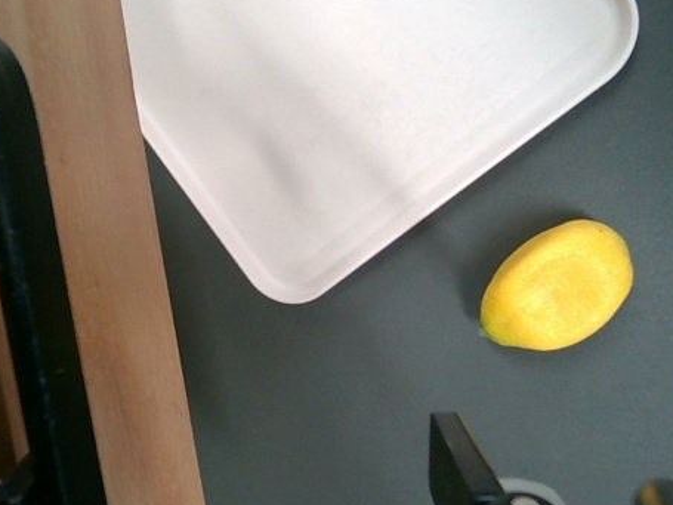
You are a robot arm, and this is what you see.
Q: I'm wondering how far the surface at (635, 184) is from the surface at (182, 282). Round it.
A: 29 centimeters
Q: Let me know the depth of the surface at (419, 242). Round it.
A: 35 centimeters
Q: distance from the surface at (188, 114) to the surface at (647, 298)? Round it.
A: 30 centimeters
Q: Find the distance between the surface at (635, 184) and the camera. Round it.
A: 32 centimeters
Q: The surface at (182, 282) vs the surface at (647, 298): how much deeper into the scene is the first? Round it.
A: 7 centimeters
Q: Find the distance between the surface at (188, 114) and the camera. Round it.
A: 37 centimeters
